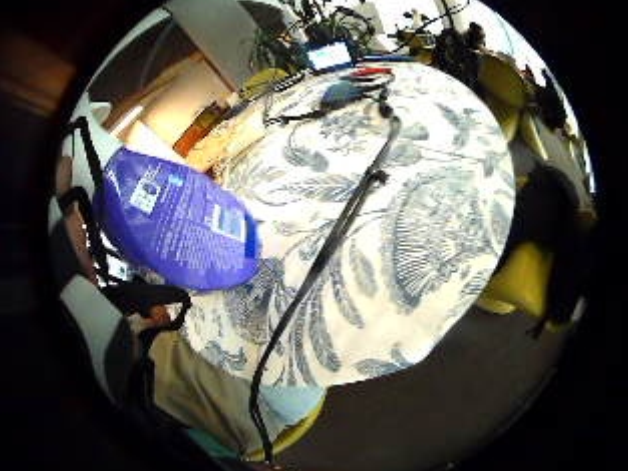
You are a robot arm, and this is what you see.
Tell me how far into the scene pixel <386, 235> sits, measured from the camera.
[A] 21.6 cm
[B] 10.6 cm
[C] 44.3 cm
[B] 10.6 cm
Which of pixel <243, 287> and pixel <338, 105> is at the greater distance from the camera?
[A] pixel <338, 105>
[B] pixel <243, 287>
[A] pixel <338, 105>
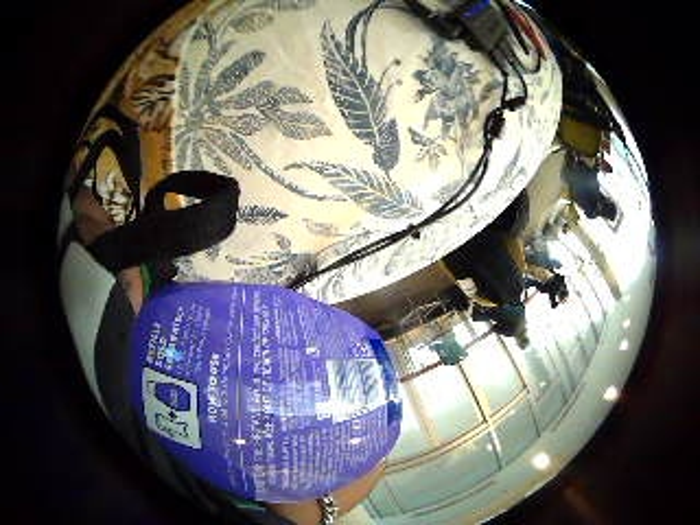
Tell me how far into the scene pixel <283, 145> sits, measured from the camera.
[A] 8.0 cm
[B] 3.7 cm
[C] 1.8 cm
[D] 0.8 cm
[A] 8.0 cm
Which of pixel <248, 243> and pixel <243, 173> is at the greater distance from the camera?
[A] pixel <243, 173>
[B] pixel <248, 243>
[B] pixel <248, 243>
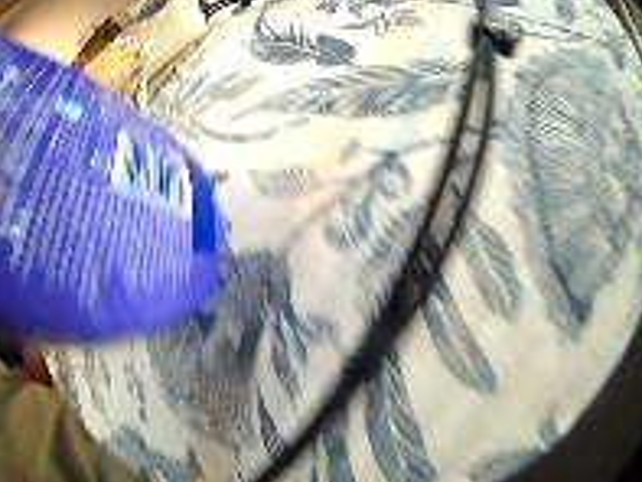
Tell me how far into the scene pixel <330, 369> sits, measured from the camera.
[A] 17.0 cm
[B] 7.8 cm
[B] 7.8 cm
